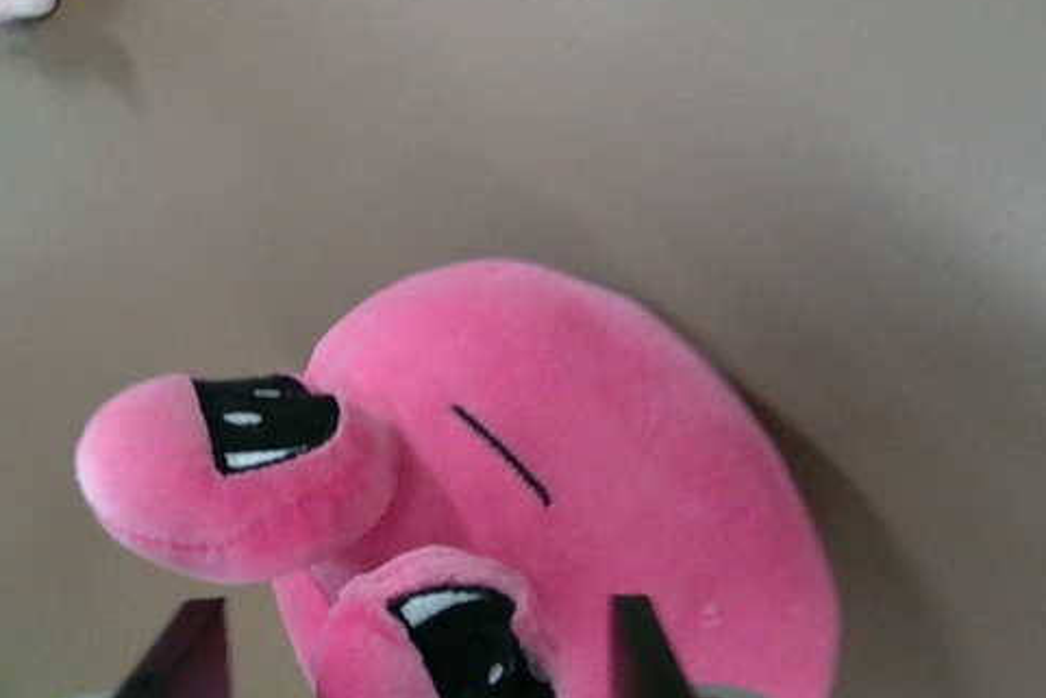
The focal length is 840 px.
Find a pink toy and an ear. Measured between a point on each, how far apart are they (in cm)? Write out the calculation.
Pink toy: pixel (499, 451), depth ~ 19.8 cm
Ear: pixel (222, 479), depth ~ 16.6 cm
Gap in the image plane ~ 5.5 cm
Depth gap = 19.8 - 16.6 = 3.2 cm
Distance = sqrt(gap in the image plane**2 + depth gap**2) = sqrt(5.5**2 + 3.2**2) = 6.4 cm
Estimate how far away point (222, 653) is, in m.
0.15
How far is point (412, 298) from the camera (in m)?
0.25
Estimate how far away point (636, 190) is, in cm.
31.8
